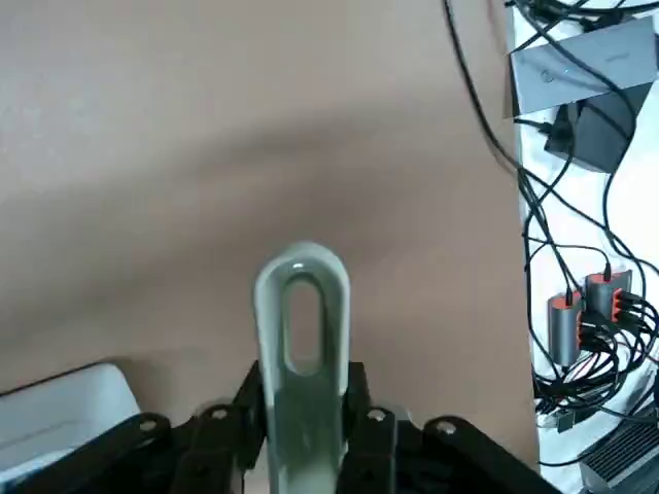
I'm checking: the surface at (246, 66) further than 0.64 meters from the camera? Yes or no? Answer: No
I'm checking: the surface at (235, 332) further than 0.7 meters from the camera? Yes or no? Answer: No
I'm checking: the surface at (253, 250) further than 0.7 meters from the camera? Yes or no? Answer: No
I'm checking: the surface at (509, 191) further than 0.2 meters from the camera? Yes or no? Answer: Yes
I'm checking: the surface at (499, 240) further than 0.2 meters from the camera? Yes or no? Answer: Yes
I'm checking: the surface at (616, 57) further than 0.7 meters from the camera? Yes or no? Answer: No
